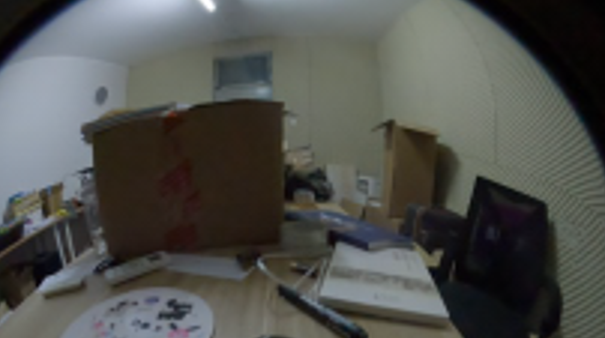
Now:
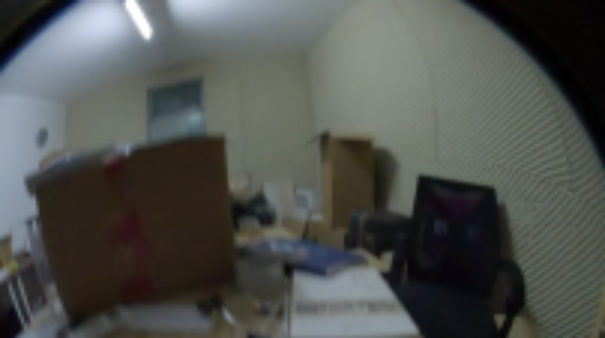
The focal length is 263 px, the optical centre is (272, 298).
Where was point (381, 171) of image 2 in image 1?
[442, 168]
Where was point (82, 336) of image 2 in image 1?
[119, 272]
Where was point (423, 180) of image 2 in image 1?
[481, 182]
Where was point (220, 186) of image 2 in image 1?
[273, 149]
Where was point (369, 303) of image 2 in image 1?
[405, 280]
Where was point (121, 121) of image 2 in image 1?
[186, 86]
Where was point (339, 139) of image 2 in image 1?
[404, 129]
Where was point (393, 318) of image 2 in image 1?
[426, 298]
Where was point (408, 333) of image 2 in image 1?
[438, 315]
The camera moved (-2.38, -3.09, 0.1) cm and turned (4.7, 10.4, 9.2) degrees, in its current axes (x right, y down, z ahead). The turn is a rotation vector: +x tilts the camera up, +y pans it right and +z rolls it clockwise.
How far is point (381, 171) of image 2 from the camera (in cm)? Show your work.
In image 1: (442, 168)
Lens distortion: too large to triangulate
Depth by eye ≈ 193.7 cm
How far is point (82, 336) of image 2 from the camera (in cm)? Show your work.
In image 1: (119, 272)
Lens distortion: too large to triangulate
Depth by eye ≈ 36.6 cm
